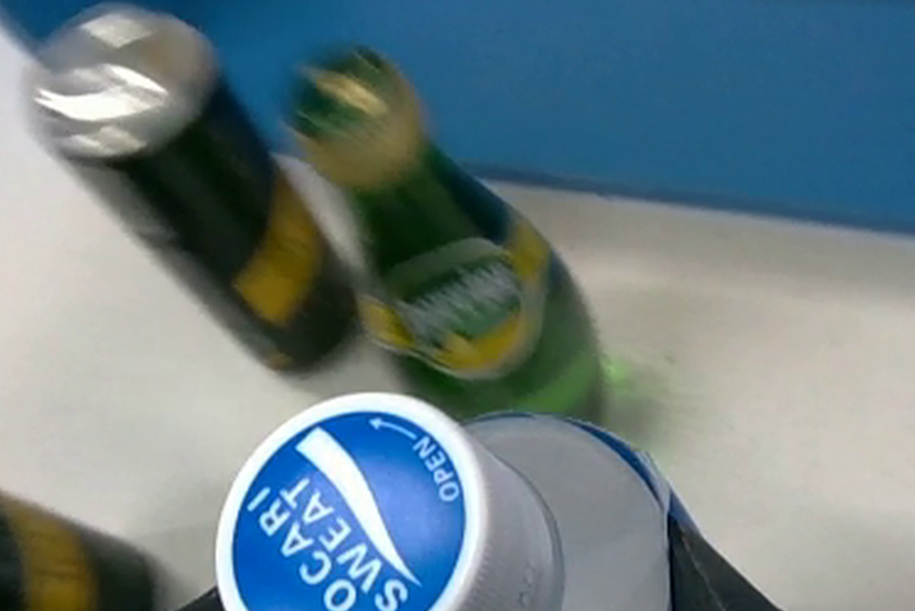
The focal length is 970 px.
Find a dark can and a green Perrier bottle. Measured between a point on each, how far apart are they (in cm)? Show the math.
Dark can: at (133, 101), depth ≈ 27.9 cm
Green Perrier bottle: at (477, 310), depth ≈ 25.9 cm
Offset across the image ≈ 12.0 cm
Depth offset = 27.9 − 25.9 = 2.0 cm
Distance = √(offset across the image² + depth offset²) = √(12.0² + 2.0²) = 12.2 cm
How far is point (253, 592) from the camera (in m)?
0.089
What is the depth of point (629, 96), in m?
0.411
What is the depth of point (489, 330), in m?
0.265
